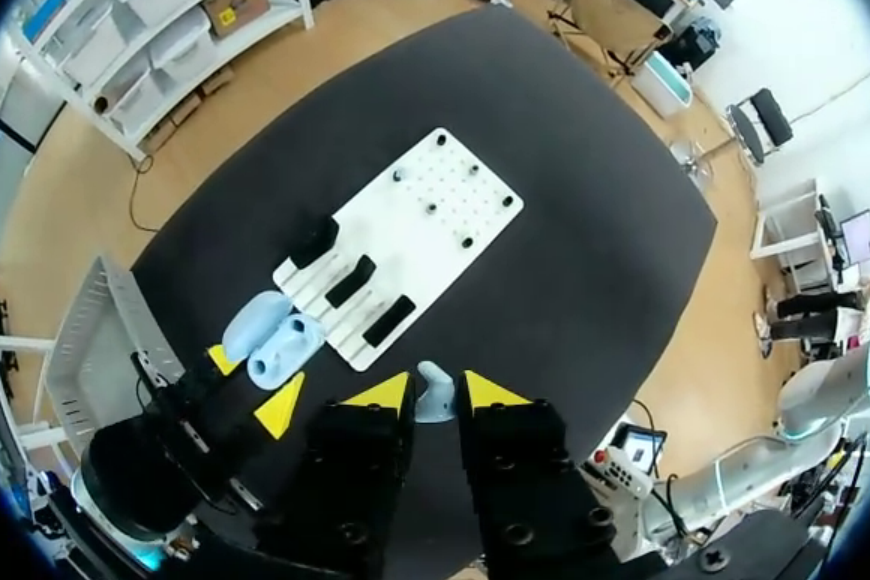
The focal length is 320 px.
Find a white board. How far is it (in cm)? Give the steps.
Pixel: (425, 219)
Edges: (353, 198), (444, 291)
Apparent size = √((444 − 353)² + (291 − 198)²) = 130 px
Actual size ≈ 15.9 cm
Distance from the camera = focal length × actual size / apparent size = 320 × 15.9 / 130 = 39.1 cm
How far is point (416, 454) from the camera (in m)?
0.336
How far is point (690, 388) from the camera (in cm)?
120.4
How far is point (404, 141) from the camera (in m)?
0.407
